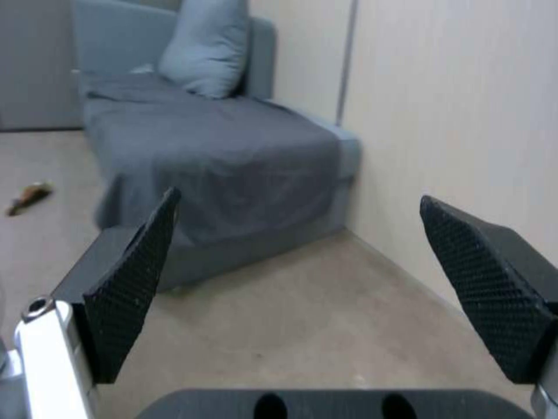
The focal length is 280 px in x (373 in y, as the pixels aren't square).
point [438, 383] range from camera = 67.2cm.
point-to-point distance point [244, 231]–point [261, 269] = 13.5cm.
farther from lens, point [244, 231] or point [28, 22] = Point [28, 22].
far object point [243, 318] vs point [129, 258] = Point [243, 318].
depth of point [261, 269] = 91.6cm.
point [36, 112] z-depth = 164.2cm.
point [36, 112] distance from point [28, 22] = 35.5cm.
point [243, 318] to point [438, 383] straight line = 48.5cm.
